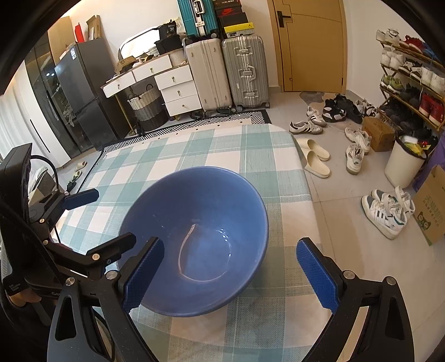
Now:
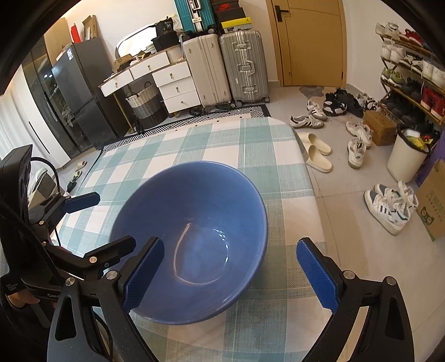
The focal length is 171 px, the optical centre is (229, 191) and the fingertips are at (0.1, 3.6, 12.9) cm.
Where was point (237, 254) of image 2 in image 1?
[239, 254]
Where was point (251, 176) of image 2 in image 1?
[252, 181]
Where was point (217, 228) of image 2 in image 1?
[221, 230]
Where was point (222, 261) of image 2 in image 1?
[225, 260]
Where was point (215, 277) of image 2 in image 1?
[218, 275]
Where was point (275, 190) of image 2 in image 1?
[275, 195]
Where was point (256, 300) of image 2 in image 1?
[255, 297]
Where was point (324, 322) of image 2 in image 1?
[324, 322]
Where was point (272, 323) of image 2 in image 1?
[270, 320]
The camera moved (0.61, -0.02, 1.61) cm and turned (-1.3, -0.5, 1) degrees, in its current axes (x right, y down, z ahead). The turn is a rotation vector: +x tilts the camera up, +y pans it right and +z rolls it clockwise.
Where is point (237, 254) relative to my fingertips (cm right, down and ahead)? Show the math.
In image 1: (239, 254)
Lens distortion: small
With the camera's turn undone = (239, 254) rotated by (1.3, 0.5, -1) degrees = (241, 249)
Disparity in y = 249 - 254 = -5 px, too small to triangulate
Depth ≈ 18.9 cm
Right of the camera ≈ 0.9 cm
Down from the camera ≈ 7.3 cm
From the fingertips = (right, down, depth) - fingertips = (0.9, 7.3, 18.9) - (0.1, 3.6, 12.9) = (0.8, 3.7, 6.0) cm
Between the fingers? no
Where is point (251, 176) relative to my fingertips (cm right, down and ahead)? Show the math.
In image 1: (252, 181)
Lens distortion: small
With the camera's turn undone = (252, 181) rotated by (1.3, 0.5, -1) degrees = (253, 177)
Disparity in x = 253 - 251 = 2 px, too small to triangulate
Depth ≈ 32.9 cm
Right of the camera = (x - centre x) × depth / focal length = (251 - 229) × 32.9 / 171 = 4.2 cm
Down from the camera = (y - centre y) × depth / focal length = (176 - 191) × 32.9 / 171 = -2.9 cm
From the fingertips = (right, down, depth) - fingertips = (4.2, -2.9, 32.9) - (0.1, 3.6, 12.9) = (4.1, -6.5, 20.0) cm
Between the fingers? no
